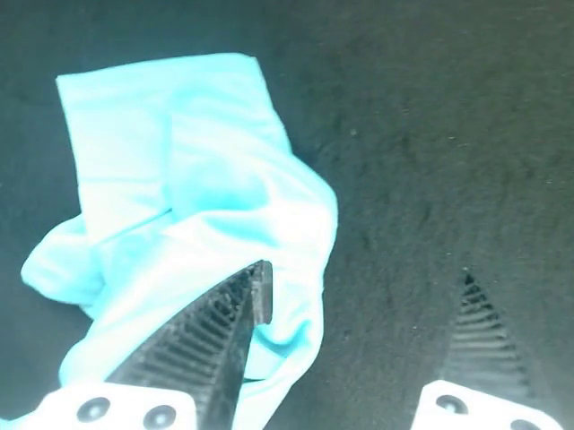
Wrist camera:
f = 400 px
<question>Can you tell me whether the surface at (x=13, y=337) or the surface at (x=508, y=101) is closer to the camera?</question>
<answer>The surface at (x=508, y=101) is nearer the lens.</answer>
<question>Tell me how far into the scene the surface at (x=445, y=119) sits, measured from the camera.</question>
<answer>About 8.9 inches from the camera.</answer>
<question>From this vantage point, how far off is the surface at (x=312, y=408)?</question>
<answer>That's 10.0 inches.</answer>
